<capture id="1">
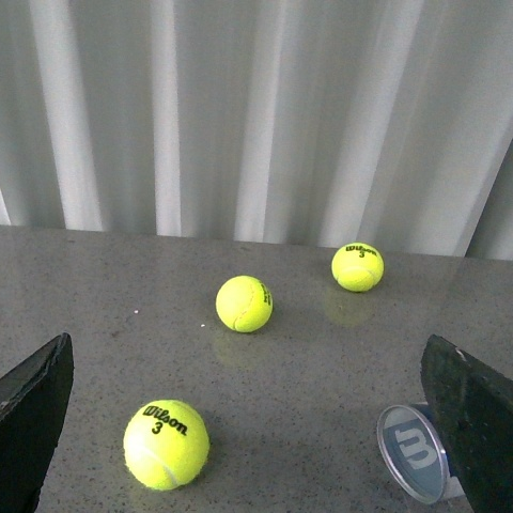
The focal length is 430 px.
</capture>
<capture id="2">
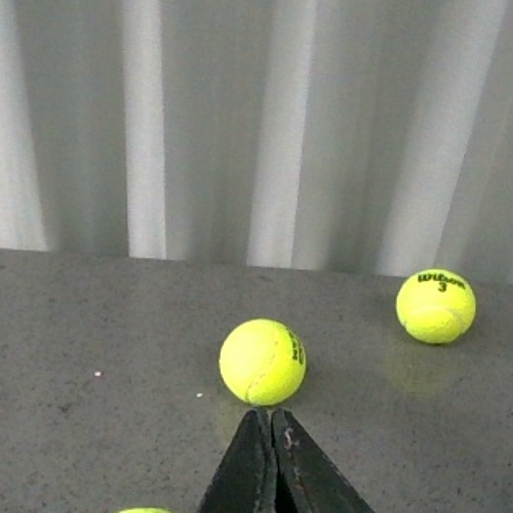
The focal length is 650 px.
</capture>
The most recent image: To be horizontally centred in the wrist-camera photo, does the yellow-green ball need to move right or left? Left.
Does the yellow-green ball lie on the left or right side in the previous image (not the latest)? Left.
